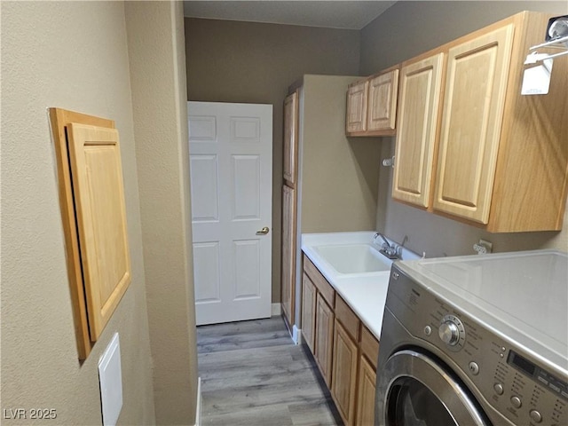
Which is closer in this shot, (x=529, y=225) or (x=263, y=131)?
(x=529, y=225)

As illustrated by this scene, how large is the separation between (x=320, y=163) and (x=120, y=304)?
1.77 metres

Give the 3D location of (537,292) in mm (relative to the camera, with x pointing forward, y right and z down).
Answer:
(943, 724, 227)

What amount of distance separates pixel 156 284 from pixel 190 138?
166cm

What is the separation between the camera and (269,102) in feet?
9.95

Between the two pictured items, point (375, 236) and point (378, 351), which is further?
point (375, 236)

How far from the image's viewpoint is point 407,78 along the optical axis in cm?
167

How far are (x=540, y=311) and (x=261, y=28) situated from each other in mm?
2899

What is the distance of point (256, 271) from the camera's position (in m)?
3.23

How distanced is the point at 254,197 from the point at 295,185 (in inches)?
21.8

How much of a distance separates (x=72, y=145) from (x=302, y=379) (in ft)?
7.53

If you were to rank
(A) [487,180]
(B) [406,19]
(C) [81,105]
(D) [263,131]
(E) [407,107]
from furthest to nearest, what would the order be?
(D) [263,131], (B) [406,19], (E) [407,107], (A) [487,180], (C) [81,105]

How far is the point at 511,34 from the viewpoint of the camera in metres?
1.10

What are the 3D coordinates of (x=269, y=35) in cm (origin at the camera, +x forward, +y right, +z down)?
(291, -13, -156)

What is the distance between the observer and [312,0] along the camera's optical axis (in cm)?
244

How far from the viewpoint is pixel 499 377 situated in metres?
0.73

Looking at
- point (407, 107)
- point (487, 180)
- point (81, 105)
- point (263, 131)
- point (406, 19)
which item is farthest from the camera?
point (263, 131)

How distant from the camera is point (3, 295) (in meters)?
0.52

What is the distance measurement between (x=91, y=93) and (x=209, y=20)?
7.45 ft

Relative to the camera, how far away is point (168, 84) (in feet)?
4.50

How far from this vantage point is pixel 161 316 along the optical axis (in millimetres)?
1562

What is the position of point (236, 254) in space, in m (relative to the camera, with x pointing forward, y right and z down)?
(3.14, -0.45, 0.39)
